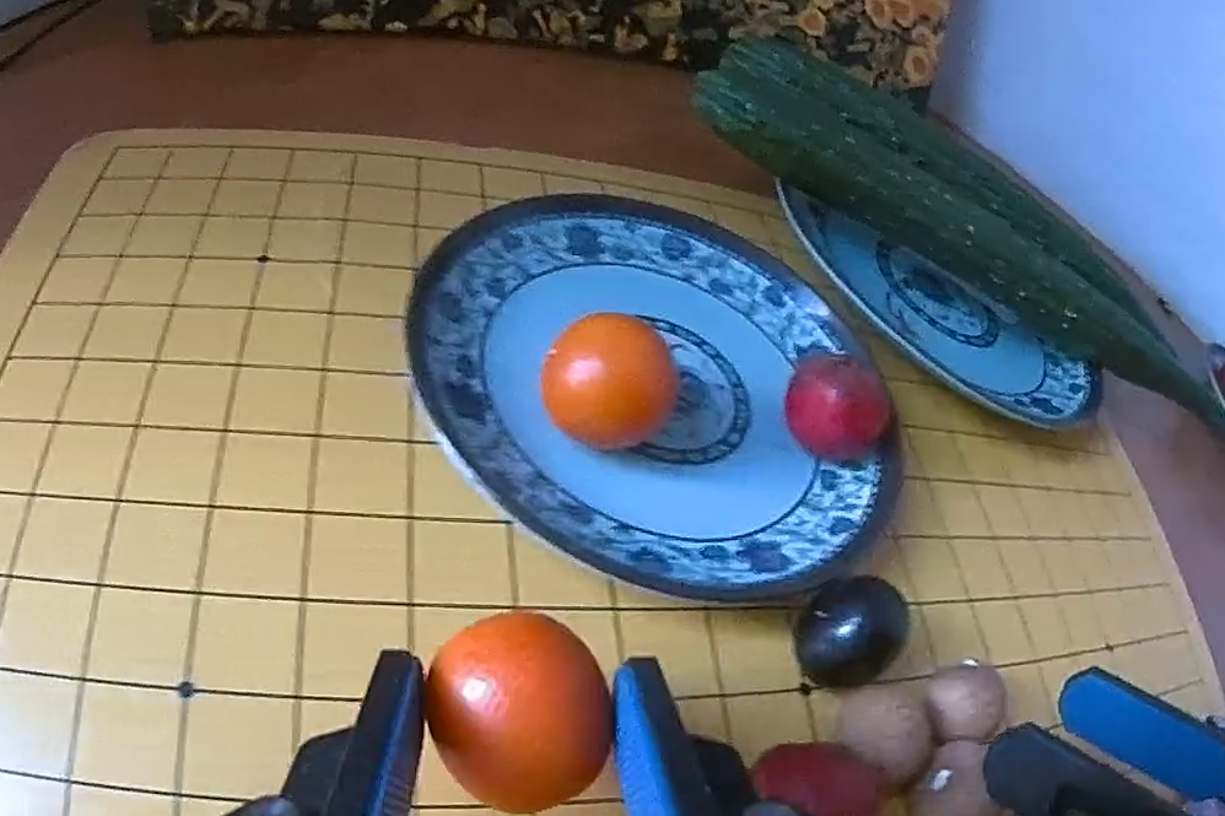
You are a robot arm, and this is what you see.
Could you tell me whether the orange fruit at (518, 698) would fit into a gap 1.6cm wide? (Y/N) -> N
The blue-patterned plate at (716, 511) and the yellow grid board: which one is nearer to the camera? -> the yellow grid board
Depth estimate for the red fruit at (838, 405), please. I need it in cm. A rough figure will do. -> around 19cm
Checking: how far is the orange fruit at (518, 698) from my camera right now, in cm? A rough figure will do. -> around 11cm
